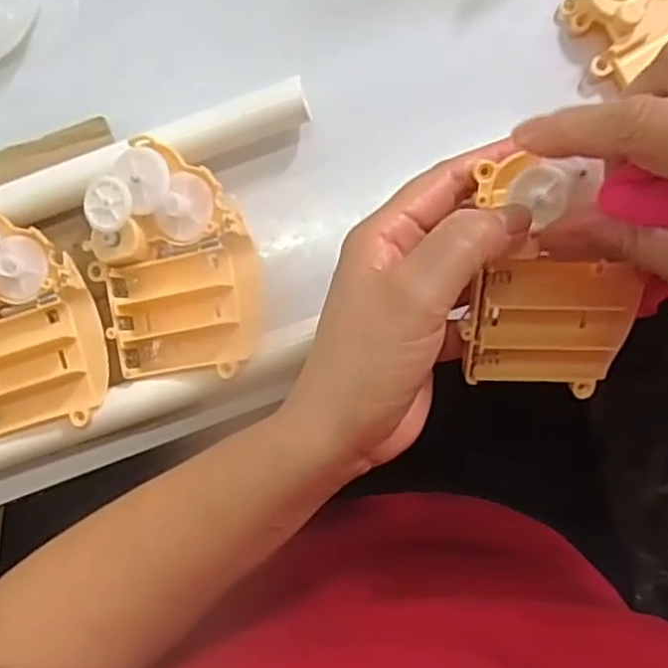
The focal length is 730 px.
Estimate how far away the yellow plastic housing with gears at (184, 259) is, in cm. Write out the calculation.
Edges: (143, 137), (221, 377)
Actual span: about 11.0 cm
Apparent span = sqrt((221 - 143)^2 + (377 - 137)^2) = 252 px
Distance from the camera = focal length * actual span / apparent span = 730 * 11.0 / 252 = 31.9 cm
